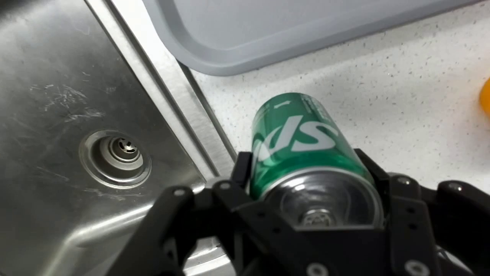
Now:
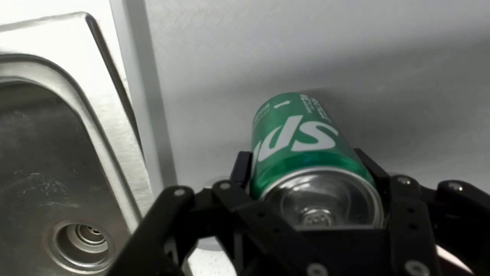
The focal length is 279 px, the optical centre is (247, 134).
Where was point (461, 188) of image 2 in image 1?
on the gripper
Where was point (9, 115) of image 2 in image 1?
[4, 22]
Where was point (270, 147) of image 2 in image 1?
moved
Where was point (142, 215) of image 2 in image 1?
[146, 54]
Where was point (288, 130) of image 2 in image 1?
moved
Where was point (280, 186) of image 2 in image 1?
moved
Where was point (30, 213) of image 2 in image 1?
[58, 132]
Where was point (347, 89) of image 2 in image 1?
out of view
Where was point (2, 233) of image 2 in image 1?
[41, 159]
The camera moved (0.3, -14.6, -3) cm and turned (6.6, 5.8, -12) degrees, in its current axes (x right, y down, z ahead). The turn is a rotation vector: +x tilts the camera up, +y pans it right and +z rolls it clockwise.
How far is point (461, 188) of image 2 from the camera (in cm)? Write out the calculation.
Same point in image 1: it moves with the camera, so can't triangulate
Depth ≈ 11.6 cm
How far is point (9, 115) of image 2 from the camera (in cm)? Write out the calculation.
Same point in image 1: (4, 22)
Lens distortion: small
With the camera's turn undone = (4, 22) rotated by (-6.6, -5.8, 12) degrees = (-8, -3)
Disparity in y = -3 − 115 = -118 px
Pixels from centre = -3 − 134 = -137 px
Depth = (focal length × move down − pixels from centre × move ahead) ÷ disparity = (279 × (-14.6) − (-137) × (-3)) ÷ (-118) = (-4073.4 − 411) ÷ (-118) = -4484.4 ÷ (-118) = 38.0 cm
